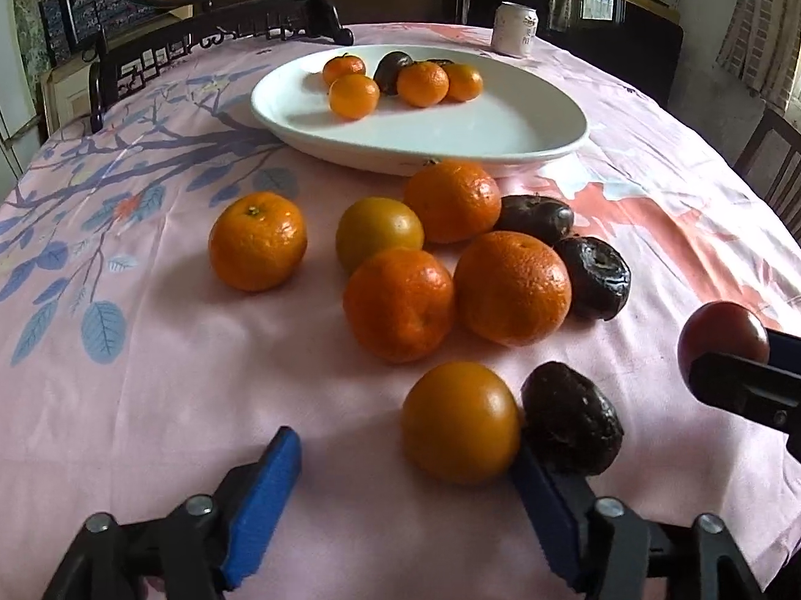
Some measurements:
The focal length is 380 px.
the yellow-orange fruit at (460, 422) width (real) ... 1.4 inches.
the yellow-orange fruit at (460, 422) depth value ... 3.8 inches.
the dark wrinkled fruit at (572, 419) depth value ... 3.7 inches.
